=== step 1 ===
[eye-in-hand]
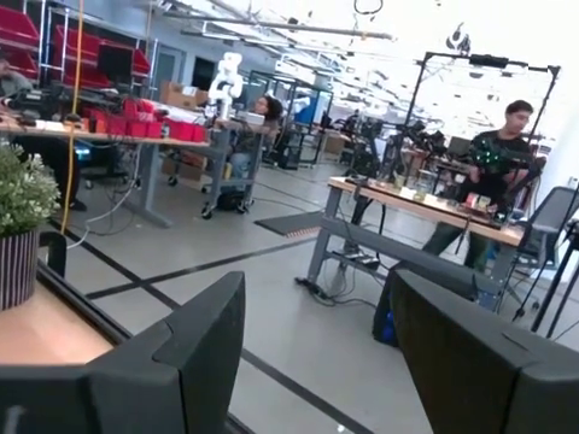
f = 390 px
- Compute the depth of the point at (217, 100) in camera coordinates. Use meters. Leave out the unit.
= 3.35
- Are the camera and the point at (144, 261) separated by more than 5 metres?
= No.
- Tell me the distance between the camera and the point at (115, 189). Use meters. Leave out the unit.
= 3.64
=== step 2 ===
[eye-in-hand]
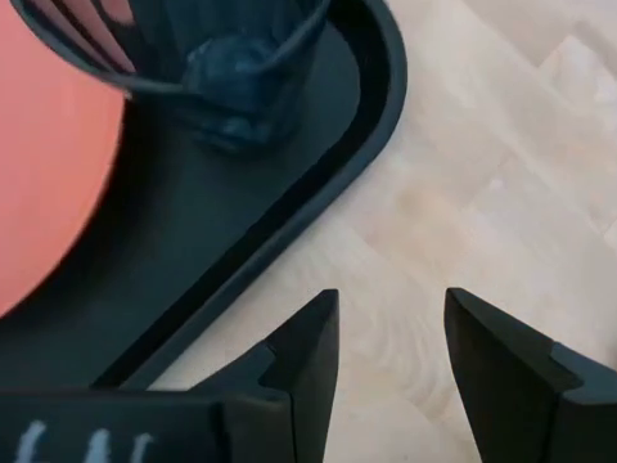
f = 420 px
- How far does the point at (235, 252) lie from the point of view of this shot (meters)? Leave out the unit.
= 0.22
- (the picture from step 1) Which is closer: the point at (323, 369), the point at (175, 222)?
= point at (323, 369)
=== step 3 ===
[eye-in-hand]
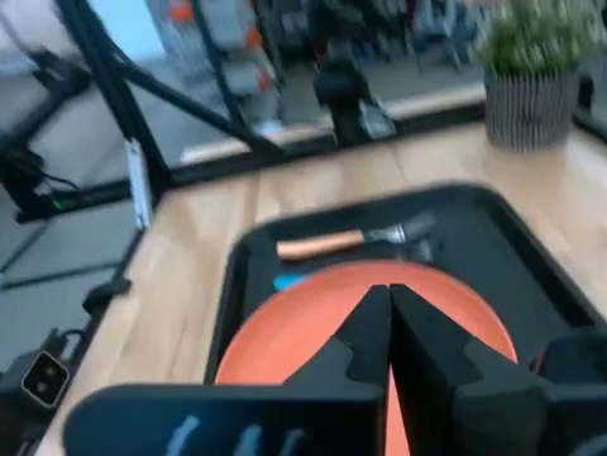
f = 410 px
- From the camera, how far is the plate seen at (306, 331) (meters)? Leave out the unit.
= 0.40
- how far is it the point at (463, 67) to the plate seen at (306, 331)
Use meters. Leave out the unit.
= 3.76
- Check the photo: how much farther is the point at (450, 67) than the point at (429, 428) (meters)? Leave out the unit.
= 3.52
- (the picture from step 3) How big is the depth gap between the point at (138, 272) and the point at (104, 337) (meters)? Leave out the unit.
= 0.09
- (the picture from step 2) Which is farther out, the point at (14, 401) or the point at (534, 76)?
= point at (534, 76)
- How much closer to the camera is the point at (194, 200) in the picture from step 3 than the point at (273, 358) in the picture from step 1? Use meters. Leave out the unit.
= 1.26
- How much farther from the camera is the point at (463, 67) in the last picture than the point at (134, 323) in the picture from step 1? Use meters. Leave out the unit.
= 1.59
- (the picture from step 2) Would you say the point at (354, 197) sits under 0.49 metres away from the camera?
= Yes.
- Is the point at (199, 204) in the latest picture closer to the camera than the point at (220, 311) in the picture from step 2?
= No.
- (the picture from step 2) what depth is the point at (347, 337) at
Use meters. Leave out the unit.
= 0.22
